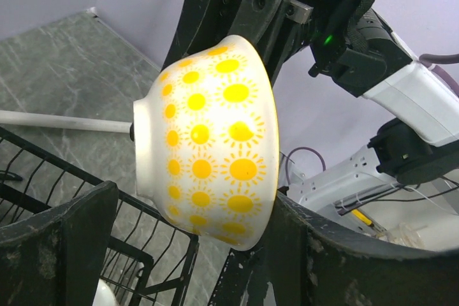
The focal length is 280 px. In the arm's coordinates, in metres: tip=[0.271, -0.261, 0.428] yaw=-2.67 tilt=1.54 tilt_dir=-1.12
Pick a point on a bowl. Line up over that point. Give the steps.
Bowl: at (206, 122)
Going straight down, the gripper lands at: (79, 301)
Offset right in the picture ~ -0.012 m (as if seen from straight overhead; perspective puts the point's pixel right of the landing spot)
Offset up in the picture ~ 0.004 m
Picture right, in the arm's axes = (cos(yaw), sin(yaw)) = (cos(-2.67), sin(-2.67)) = (-0.891, -0.454)
Picture up, in the arm's axes = (-sin(yaw), cos(yaw)) = (0.454, -0.891)
Move = offset right * picture right + offset up * picture up = -0.012 * (-0.891, -0.454) + 0.004 * (0.454, -0.891) = (0.013, 0.002) m
Goal = tip + move = (0.271, -0.261) + (0.013, 0.002) = (0.284, -0.259) m
Length of the move = sqrt(0.013**2 + 0.002**2) = 0.013 m
Already lined up (within 0.02 m)? 0.013 < 0.02, so yes
